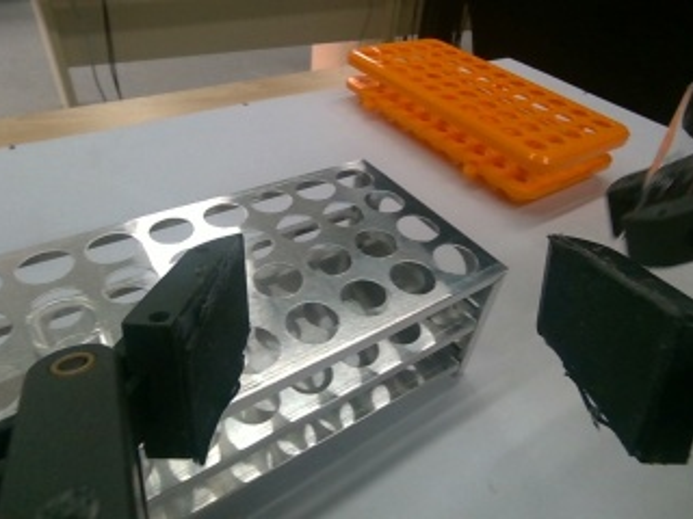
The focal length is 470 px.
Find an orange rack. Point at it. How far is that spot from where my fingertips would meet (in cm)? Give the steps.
Where the fingertips would meet: pixel (388, 268), depth ~ 11.2 cm
Orange rack: pixel (527, 141), depth ~ 34.7 cm
Forward = object depth - fingertip depth = 34.7 - 11.2 = 23.5 cm
Right of the fingertips ~ 12.4 cm
Down from the fingertips ~ -9.0 cm
Straight-line distance = sqrt(forward**2 + right**2 + down**2) = sqrt(23.5**2 + 12.4**2 + (-9.0)**2) = 28.1 cm
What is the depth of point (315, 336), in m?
0.162
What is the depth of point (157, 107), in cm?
47.7
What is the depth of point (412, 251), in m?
0.195
